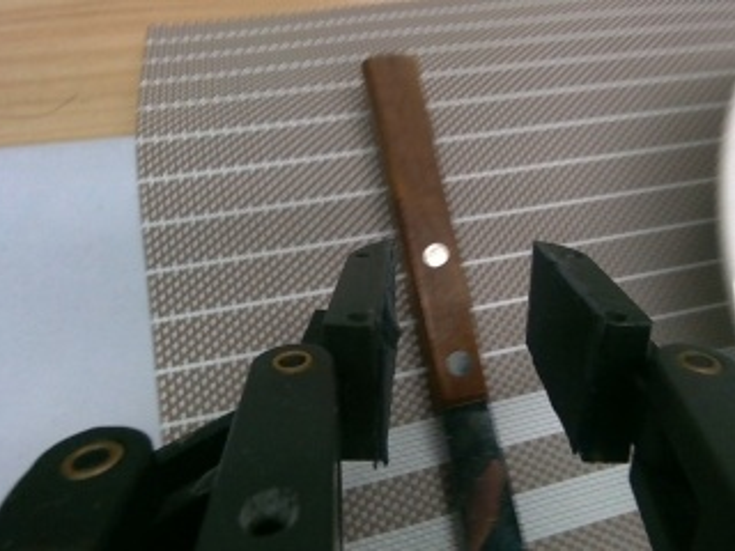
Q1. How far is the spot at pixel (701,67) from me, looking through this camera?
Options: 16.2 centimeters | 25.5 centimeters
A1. 16.2 centimeters

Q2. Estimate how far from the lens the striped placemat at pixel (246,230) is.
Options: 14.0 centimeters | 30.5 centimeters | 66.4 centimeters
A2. 14.0 centimeters

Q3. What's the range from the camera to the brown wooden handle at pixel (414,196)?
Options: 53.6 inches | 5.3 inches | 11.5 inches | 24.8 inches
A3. 5.3 inches

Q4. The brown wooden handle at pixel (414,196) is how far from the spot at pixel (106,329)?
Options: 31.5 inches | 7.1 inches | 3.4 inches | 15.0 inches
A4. 3.4 inches

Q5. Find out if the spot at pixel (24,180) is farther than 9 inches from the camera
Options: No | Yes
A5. No

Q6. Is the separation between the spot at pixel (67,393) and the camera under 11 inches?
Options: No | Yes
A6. Yes

